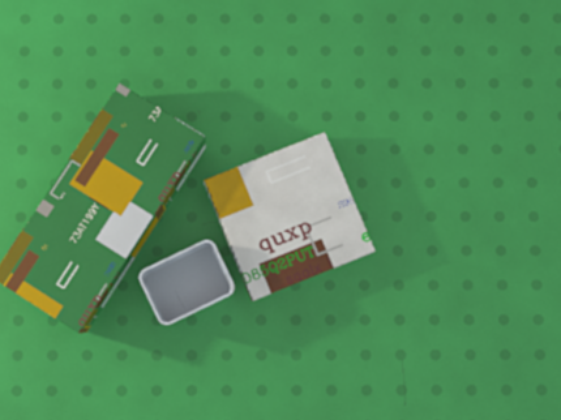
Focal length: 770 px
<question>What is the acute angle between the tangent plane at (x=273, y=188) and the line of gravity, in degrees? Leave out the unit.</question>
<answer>90</answer>
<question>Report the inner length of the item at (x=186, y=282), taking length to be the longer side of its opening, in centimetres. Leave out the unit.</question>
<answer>6.1</answer>
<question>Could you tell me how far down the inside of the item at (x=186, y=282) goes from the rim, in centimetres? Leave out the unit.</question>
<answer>3.7</answer>
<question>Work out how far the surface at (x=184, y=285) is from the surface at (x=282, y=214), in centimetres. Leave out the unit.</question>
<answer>9.8</answer>
